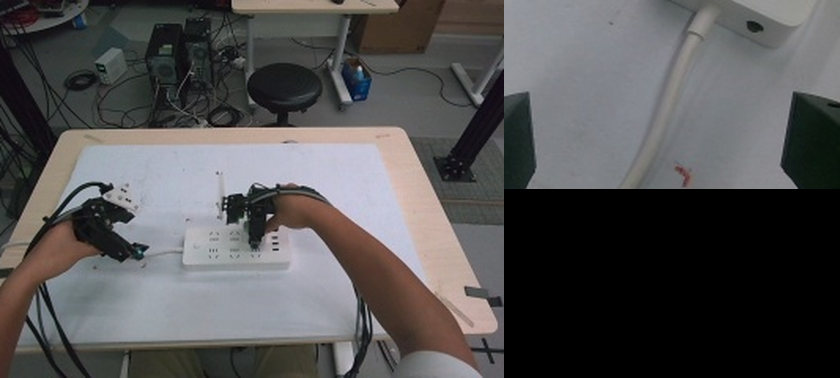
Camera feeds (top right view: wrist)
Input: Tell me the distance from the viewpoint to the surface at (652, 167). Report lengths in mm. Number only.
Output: 184
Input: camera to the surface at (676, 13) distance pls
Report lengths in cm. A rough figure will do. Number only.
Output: 20
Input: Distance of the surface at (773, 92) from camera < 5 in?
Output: no
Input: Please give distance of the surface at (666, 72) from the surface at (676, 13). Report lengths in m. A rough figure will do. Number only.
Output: 0.03
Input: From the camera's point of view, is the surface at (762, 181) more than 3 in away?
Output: yes
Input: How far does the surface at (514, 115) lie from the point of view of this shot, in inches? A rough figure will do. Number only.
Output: 4
